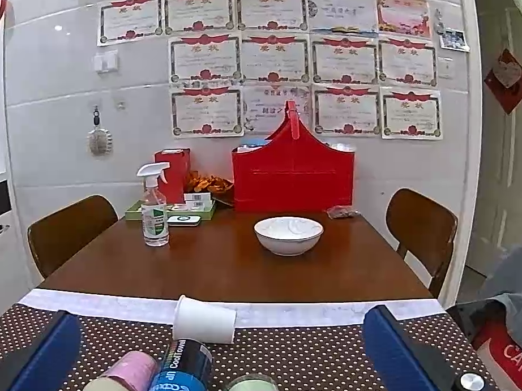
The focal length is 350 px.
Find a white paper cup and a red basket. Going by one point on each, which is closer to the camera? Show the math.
White paper cup: at (205, 318), depth ≈ 49.7 cm
Red basket: at (292, 175), depth ≈ 113.9 cm
Depths: 49.7 < 113.9
Closer: white paper cup
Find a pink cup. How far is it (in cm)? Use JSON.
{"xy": [135, 372], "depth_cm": 37.0}
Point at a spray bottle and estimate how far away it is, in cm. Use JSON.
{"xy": [155, 208], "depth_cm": 89.2}
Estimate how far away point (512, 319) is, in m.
0.49
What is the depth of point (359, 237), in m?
0.90
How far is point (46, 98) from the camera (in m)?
1.35
